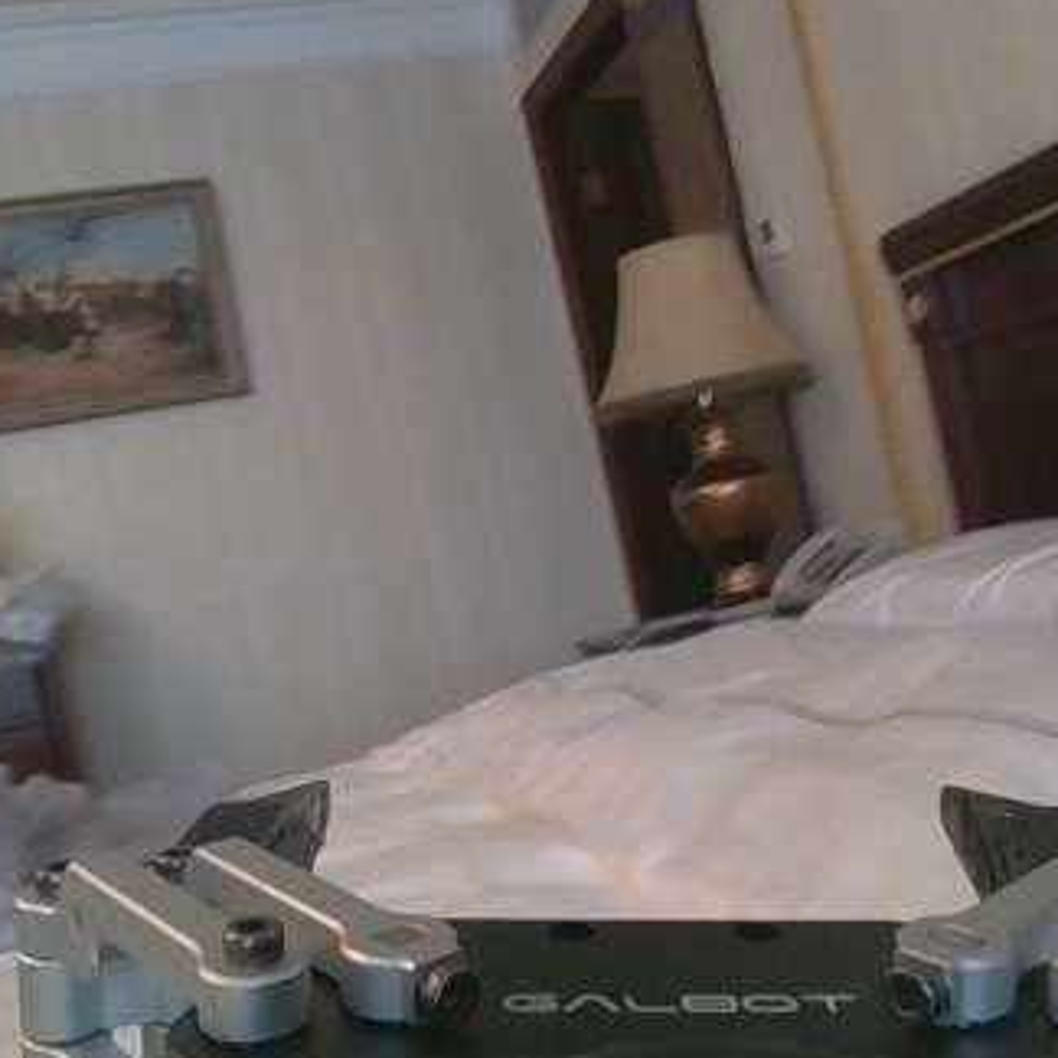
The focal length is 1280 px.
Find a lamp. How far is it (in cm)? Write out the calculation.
Position in the image: (700, 341)
Edge pixels: (682, 527), (725, 236)
Apparent size = sqrt((725 - 682)^2 + (527 - 236)^2) = 294 px
Actual size: about 57.5 cm
Distance = focal length * actual size / apparent size = 1280 * 57.5 / 294 = 250.3 cm
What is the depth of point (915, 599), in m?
1.61
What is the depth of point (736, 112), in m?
2.68
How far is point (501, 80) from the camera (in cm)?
387.6
